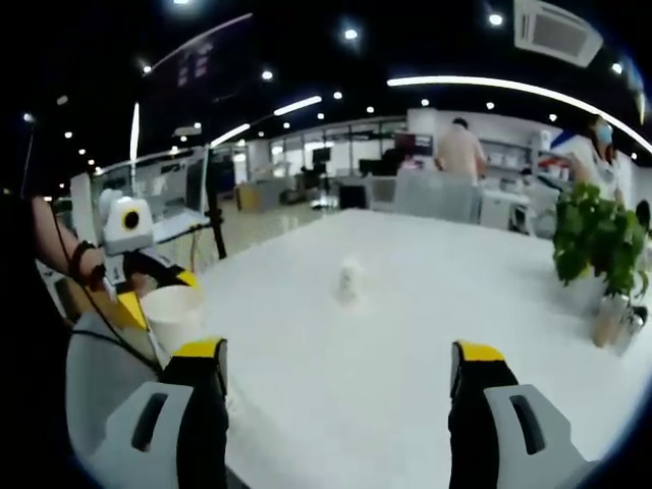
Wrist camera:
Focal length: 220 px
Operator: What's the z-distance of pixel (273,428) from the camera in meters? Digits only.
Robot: 0.2
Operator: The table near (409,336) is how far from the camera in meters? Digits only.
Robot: 0.3
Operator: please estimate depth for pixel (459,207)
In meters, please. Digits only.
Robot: 1.0
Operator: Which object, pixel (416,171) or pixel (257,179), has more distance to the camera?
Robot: pixel (257,179)
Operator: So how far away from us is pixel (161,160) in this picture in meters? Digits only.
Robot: 3.9
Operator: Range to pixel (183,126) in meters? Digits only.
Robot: 3.7
